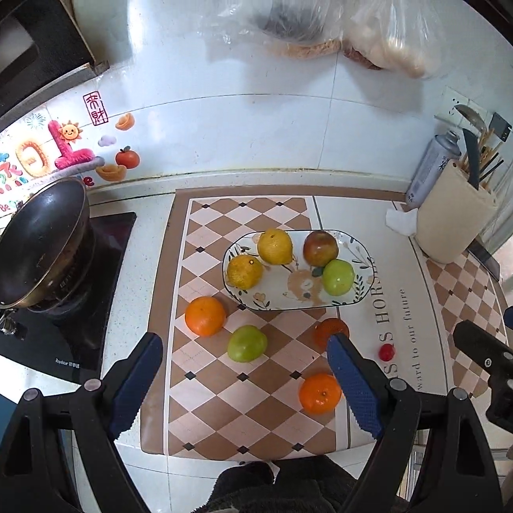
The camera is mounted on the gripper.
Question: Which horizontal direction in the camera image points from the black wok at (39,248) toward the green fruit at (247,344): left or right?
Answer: right

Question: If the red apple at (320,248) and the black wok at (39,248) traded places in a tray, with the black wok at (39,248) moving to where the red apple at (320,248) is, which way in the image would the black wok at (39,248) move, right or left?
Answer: right

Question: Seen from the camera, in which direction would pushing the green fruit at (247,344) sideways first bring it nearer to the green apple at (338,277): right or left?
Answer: right

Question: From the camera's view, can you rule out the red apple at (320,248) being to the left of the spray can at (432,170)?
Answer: no

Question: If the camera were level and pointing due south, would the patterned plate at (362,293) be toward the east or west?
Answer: west

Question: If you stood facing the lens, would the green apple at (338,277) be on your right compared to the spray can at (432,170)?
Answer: yes

